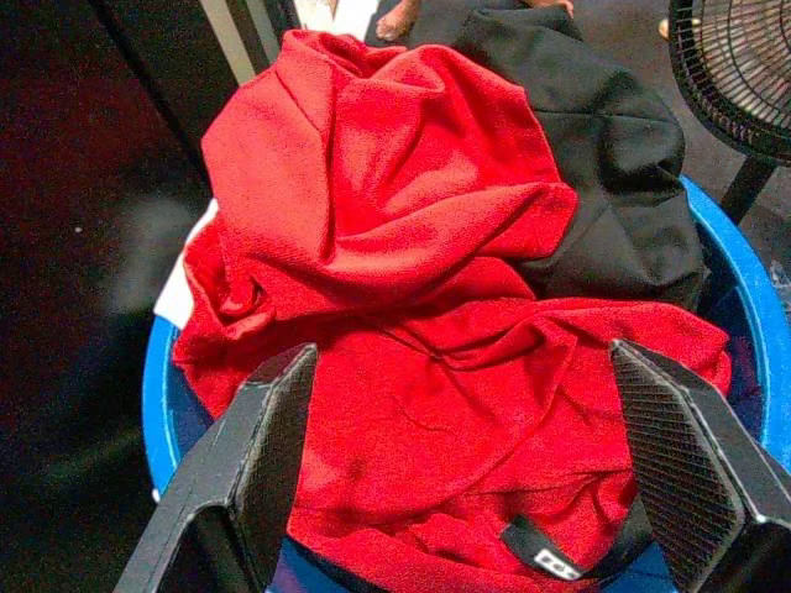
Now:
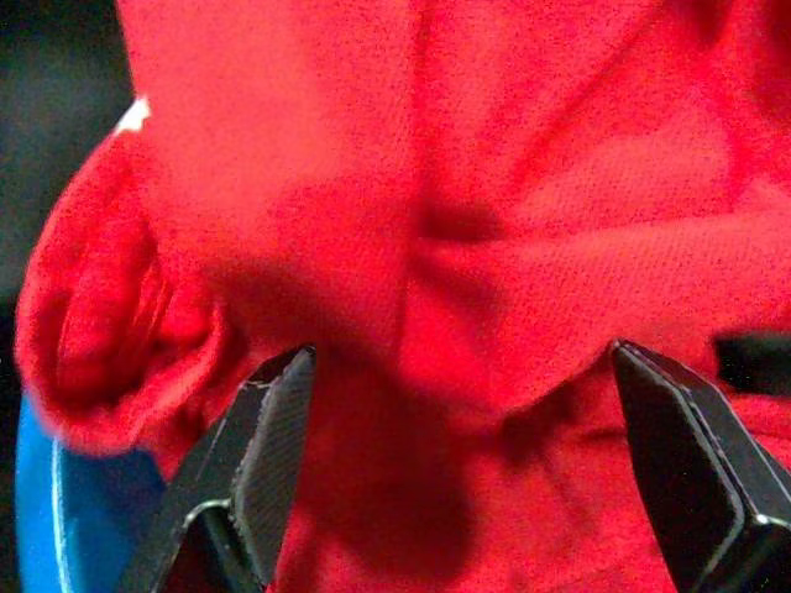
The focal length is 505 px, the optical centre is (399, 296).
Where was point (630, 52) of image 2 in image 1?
[419, 132]
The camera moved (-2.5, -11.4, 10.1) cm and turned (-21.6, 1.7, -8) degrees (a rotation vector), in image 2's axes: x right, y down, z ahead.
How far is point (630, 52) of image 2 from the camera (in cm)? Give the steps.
In image 1: (419, 132)
Lens distortion: small
Without the rotation = (419, 132) rotated by (21.6, -1.7, 8) degrees = (450, -116)
Disparity in x = 450 - 630 = -180 px
Pixels from centre = 450 - 399 = 51 px
Depth = (focal length * move right - pixels from centre * move ahead) / disparity = (505 * (-2.5) - 51 * 10.1) / (-180) = (-1262.5 - 515.1) / (-180) = -1777.6 / (-180) = 9.9 cm
